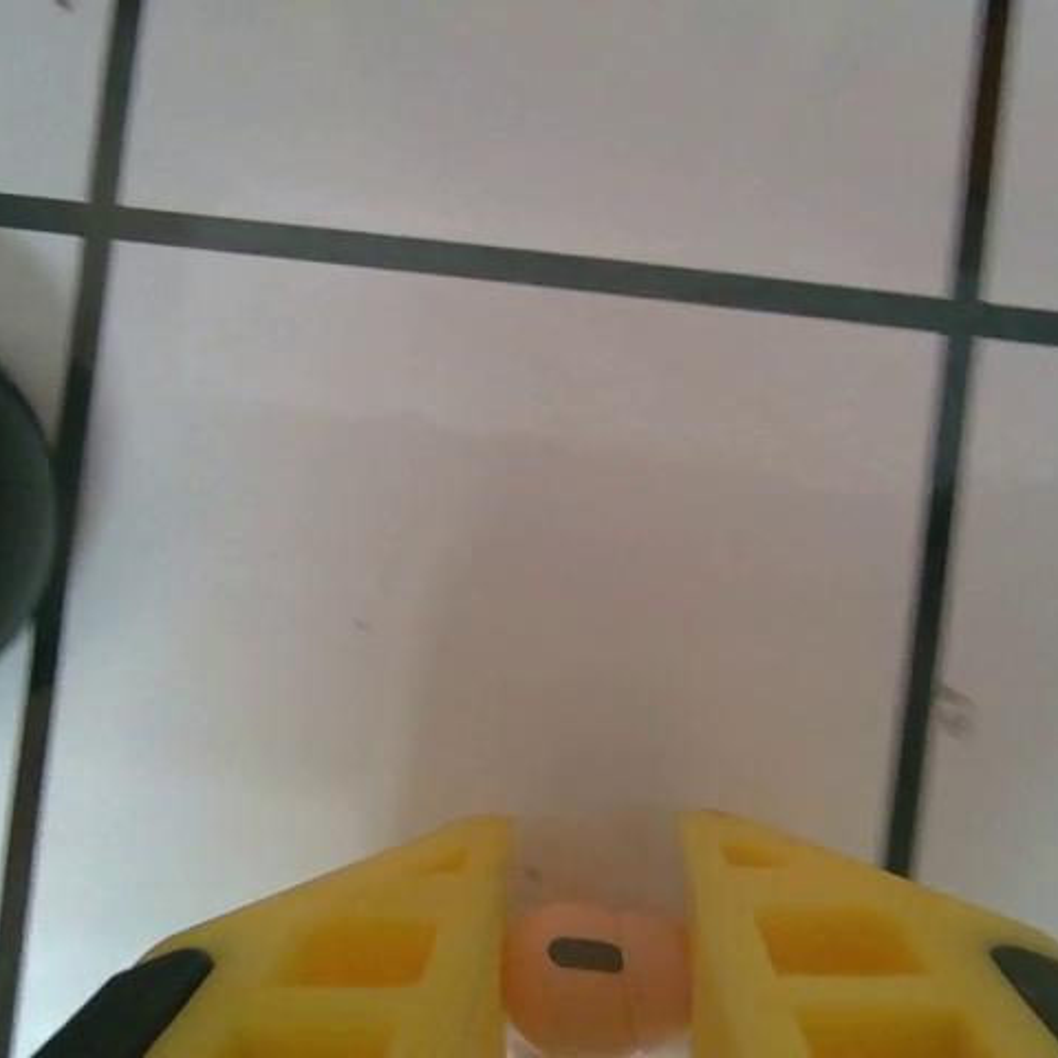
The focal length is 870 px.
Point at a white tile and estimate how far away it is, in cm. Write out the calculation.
Pixel: (776, 137)
Edges: (142, 61), (958, 147)
Size in pixels = √((958 − 142)² + (147 − 61)²) = 821 px
Real size ≈ 9.4 cm
Depth = focal length × real size / size in pixels = 870 × 9.4 / 821 = 10.0 cm
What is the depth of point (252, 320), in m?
0.099
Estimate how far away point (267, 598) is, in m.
0.099
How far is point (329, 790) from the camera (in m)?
0.099
